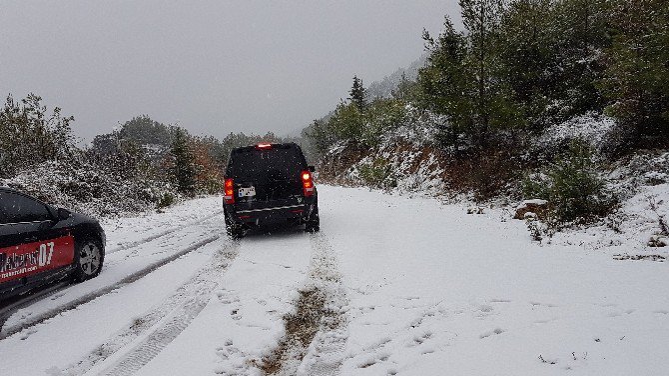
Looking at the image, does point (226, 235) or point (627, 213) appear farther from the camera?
point (226, 235)

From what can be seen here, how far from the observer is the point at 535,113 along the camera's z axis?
13.5 meters

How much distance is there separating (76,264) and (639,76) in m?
12.2

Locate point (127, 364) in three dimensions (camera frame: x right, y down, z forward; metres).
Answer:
(-1.87, 1.59, 3.59)

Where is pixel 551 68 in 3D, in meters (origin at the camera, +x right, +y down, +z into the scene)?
(7.66, -4.21, 14.08)

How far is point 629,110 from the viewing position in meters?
10.5

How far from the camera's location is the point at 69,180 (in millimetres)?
14086

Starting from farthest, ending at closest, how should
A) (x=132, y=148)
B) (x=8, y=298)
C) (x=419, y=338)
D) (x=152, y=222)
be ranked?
(x=132, y=148) → (x=152, y=222) → (x=8, y=298) → (x=419, y=338)

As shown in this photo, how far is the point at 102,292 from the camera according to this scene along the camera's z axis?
575cm

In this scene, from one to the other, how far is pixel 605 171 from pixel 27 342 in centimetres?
1159

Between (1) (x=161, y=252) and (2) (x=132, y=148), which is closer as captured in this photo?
(1) (x=161, y=252)

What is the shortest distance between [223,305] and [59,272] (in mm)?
2828

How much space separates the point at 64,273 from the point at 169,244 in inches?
117

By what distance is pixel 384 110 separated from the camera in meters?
28.9

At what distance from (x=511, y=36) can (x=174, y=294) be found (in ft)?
43.2

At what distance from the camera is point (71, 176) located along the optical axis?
14.4 m

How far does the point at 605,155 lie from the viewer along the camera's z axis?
35.7 feet

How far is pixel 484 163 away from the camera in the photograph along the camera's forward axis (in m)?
13.6

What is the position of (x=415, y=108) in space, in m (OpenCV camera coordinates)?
(4.52, -4.41, 22.14)

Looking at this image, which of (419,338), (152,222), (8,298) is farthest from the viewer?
(152,222)

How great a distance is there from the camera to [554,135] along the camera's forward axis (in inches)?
498

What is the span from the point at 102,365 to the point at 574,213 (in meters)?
7.99

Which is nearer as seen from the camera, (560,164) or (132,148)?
(560,164)
